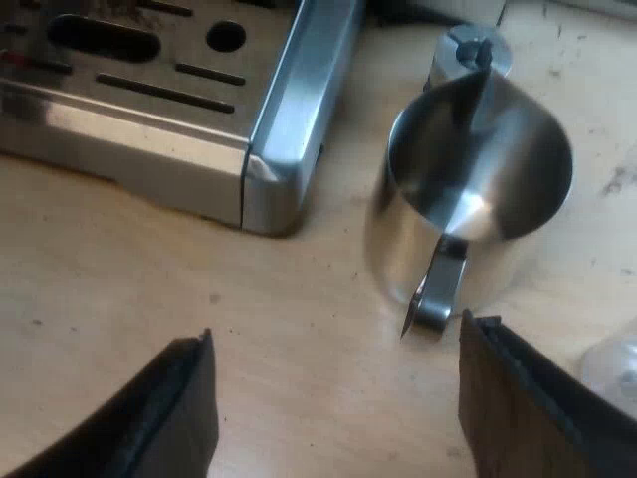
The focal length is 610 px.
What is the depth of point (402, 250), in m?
0.263
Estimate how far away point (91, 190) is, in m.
0.330
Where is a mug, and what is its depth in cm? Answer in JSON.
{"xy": [476, 174], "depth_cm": 27.7}
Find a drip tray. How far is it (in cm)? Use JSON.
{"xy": [195, 104], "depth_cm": 28.5}
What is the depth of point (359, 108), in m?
0.356
